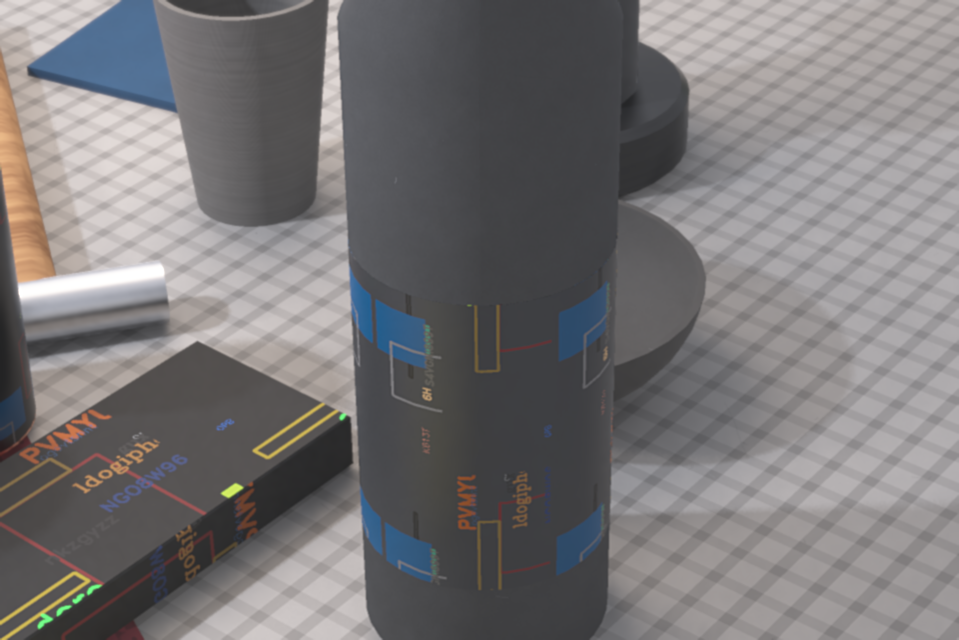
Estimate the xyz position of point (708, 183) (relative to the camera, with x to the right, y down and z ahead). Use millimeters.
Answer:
(107, -64, 1081)

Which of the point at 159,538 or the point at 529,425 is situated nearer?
the point at 529,425

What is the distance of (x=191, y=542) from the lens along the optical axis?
0.838 meters

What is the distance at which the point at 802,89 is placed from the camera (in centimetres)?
115.6

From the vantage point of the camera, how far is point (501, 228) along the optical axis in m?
0.700

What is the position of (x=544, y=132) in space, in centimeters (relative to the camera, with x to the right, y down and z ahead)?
(1.9, -5.6, 68.7)

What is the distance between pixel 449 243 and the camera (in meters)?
0.704

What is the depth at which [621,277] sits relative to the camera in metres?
0.978

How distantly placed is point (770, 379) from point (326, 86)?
325 millimetres

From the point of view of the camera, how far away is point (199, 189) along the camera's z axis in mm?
1055

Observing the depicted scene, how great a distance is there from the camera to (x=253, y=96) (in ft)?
3.305

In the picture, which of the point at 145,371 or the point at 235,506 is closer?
the point at 235,506

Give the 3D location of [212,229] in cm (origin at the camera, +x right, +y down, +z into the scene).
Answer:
(-12.2, -4.1, 105.1)

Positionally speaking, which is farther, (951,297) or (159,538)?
(951,297)

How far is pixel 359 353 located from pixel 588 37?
140 millimetres

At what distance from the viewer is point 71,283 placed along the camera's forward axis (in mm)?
965

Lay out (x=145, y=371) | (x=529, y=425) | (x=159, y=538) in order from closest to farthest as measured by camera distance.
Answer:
(x=529, y=425) < (x=159, y=538) < (x=145, y=371)

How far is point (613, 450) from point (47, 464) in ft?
0.720

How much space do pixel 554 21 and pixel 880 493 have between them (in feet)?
0.953

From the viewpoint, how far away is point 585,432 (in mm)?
762

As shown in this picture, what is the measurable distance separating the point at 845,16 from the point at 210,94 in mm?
384

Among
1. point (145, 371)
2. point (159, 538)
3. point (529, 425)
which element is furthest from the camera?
point (145, 371)

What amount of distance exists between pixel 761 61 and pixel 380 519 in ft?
1.568
